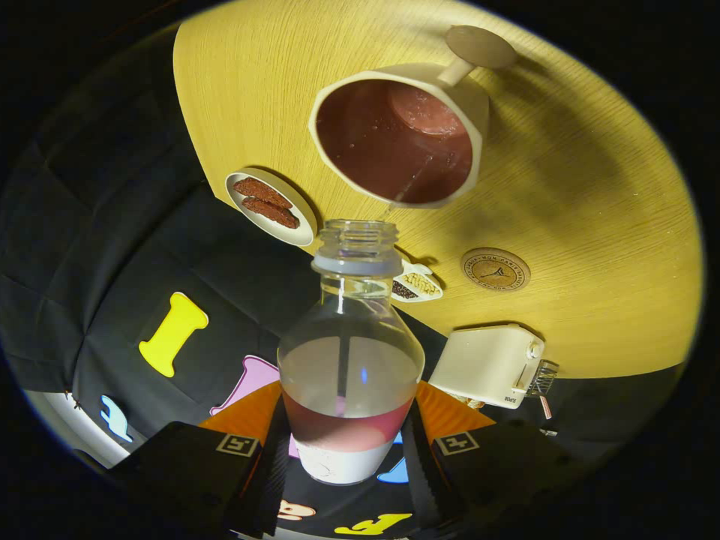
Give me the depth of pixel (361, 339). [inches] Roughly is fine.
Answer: 3 in
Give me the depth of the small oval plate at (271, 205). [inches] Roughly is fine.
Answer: 16 in
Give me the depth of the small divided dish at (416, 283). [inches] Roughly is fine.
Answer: 17 in
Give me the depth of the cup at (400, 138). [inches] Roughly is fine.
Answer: 6 in
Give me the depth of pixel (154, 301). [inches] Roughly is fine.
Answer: 23 in
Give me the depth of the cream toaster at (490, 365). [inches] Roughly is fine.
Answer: 13 in
